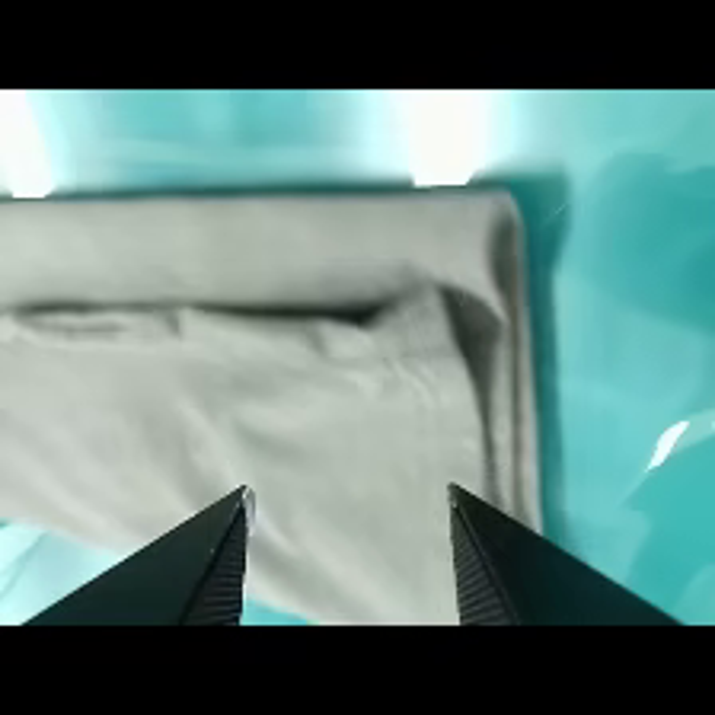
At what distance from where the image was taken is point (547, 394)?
0.736 feet

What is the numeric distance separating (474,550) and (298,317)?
0.393 feet

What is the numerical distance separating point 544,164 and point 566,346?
53 millimetres

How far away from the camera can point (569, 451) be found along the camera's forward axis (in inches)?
9.07

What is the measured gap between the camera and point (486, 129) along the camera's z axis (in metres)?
0.195

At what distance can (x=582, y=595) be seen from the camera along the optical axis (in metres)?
0.116

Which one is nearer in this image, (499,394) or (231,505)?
(231,505)

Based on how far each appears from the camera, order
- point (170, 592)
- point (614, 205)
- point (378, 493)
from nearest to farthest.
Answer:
point (170, 592)
point (614, 205)
point (378, 493)

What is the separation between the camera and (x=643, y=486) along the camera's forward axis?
0.224 metres

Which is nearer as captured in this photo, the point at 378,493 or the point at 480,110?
the point at 480,110

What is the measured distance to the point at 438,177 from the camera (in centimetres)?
20.7

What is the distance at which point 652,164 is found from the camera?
180mm

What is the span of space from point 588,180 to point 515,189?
0.019m

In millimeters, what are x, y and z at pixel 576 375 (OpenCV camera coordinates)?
(79, -7, 217)

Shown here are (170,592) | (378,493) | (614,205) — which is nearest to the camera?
(170,592)

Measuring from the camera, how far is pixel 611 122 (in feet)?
0.591

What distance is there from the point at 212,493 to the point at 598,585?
23.0cm

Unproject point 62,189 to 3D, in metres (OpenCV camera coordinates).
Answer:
(-0.095, -0.079, 0.280)

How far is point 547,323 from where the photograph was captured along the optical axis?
0.700 ft

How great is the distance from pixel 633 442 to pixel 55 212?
0.733ft

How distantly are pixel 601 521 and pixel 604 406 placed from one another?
1.70 inches

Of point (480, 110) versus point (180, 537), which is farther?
point (480, 110)

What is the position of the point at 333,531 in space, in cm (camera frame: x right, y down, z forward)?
(1.0, 5.6, 30.4)
